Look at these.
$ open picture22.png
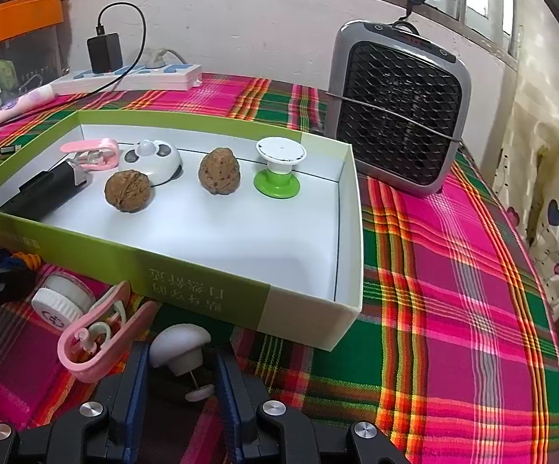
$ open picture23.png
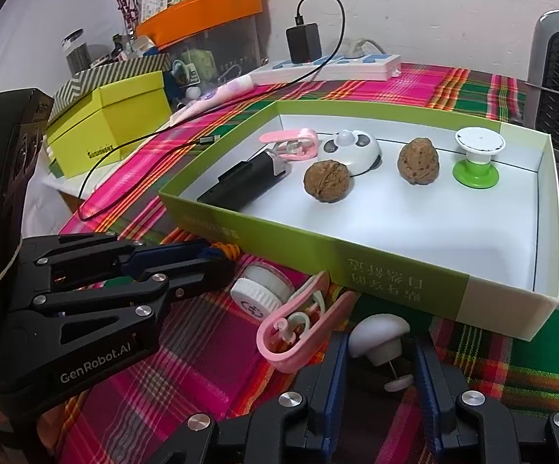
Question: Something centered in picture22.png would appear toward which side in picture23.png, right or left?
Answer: Right.

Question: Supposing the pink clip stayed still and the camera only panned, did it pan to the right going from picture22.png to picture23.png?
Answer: No.

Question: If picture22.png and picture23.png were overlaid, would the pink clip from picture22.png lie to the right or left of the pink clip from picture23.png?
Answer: Left.

